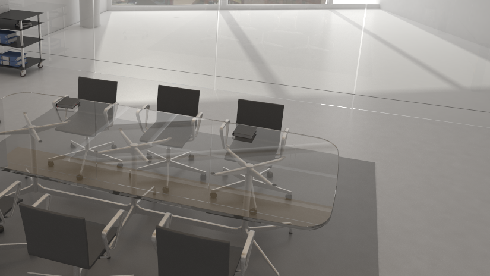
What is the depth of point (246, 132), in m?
4.296
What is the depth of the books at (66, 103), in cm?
477.3
